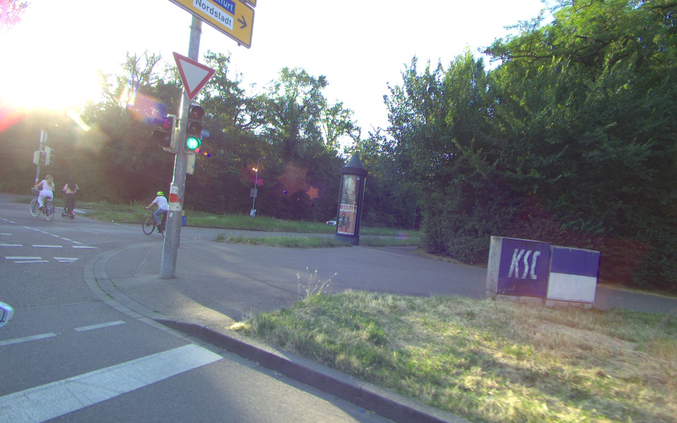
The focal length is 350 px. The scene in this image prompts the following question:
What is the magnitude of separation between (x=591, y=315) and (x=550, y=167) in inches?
320

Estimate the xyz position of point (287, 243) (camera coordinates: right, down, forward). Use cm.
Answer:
(-219, 91, 1456)

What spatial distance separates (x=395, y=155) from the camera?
1817cm

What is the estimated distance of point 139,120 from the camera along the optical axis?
31.5 metres

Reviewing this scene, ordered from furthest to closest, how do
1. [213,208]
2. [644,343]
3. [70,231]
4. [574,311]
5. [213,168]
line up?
[213,208] > [213,168] > [70,231] > [574,311] > [644,343]

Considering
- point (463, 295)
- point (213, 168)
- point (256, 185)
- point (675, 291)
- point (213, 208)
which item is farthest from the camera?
point (256, 185)

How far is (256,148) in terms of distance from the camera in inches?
1768

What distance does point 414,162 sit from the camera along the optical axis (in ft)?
59.9

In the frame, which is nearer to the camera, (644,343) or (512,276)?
(644,343)

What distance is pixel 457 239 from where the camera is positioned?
600 inches

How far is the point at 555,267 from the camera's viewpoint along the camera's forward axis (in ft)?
23.8

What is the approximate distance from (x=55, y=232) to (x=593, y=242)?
60.3 feet

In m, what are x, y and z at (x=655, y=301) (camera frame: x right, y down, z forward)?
(9.47, 2.33, 10.45)

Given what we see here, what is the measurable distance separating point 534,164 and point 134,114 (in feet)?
108

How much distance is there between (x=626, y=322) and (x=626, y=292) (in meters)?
7.11

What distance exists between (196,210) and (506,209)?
34.0 metres

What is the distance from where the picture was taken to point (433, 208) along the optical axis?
18.0 metres

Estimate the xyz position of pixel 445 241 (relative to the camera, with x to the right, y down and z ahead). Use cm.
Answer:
(510, 95, 1681)

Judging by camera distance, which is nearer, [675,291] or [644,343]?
[644,343]

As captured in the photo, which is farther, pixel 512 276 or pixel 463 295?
pixel 463 295

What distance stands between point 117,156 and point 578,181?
3737 cm

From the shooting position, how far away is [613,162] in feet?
38.3

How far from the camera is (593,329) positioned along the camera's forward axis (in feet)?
17.9
